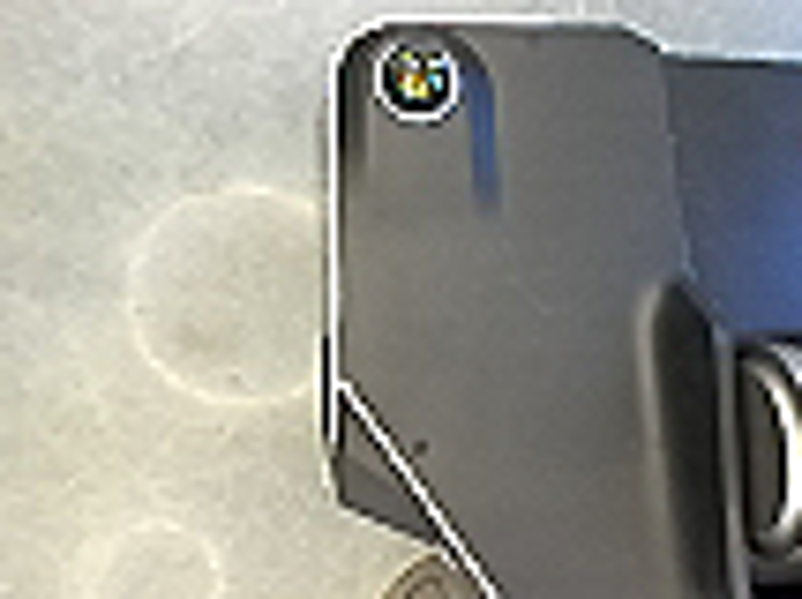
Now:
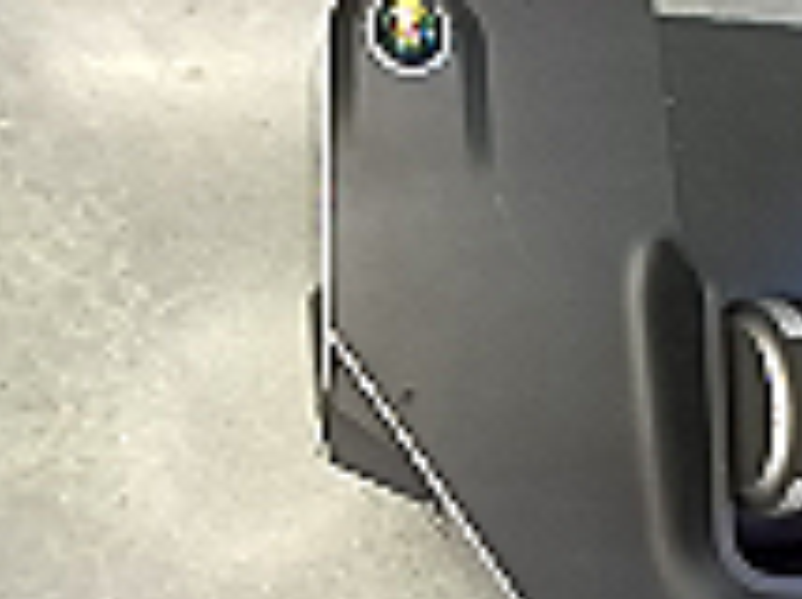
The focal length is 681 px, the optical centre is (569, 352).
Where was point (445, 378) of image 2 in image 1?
[455, 426]
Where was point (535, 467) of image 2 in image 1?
[546, 516]
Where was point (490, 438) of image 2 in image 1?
[501, 486]
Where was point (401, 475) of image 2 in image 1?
[410, 521]
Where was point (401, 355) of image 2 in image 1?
[412, 403]
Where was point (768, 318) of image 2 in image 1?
[781, 366]
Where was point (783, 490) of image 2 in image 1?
[798, 540]
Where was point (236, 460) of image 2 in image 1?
[241, 495]
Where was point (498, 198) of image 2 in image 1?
[507, 243]
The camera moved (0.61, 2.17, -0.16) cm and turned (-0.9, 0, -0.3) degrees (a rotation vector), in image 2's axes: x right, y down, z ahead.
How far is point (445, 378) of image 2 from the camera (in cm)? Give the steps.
Match in image 1: (455, 426)
Lens distortion: small
Without the rotation = (455, 426) rotated by (0.9, 0, 0.3) degrees = (455, 415)
Disparity in y = 415 − 378 = 37 px
Pixels from centre = 415 − 352 = 63 px
Depth = (focal length × move down − pixels from centre × move ahead) / disparity = (681 × 2.17 − 63 × (-0.16)) / 37 = (1477.77 − (-10.08)) / 37 = 1487.85 / 37 = 40.2 cm
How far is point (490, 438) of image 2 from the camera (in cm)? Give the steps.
Match in image 1: (501, 486)
Lens distortion: small
Without the rotation = (501, 486) rotated by (0.9, 0, 0.3) degrees = (501, 475)
Disparity in y = 475 − 438 = 37 px
Pixels from centre = 475 − 352 = 123 px
Depth = (focal length × move down − pixels from centre × move ahead) / disparity = (681 × 2.17 − 123 × (-0.16)) / 37 = (1477.77 − (-19.68)) / 37 = 1497.45 / 37 = 40.5 cm
